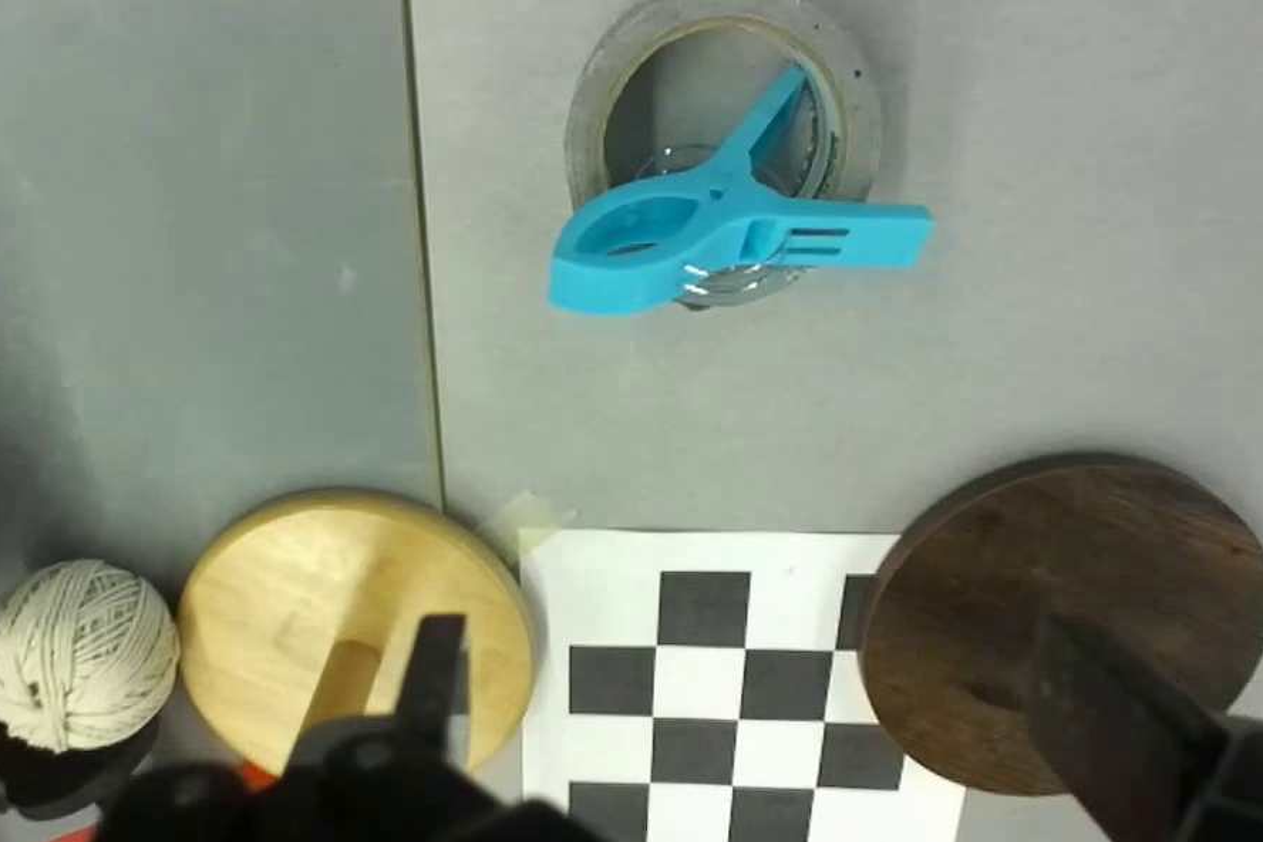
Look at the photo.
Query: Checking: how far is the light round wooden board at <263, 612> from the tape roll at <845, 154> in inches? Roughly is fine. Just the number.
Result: 12
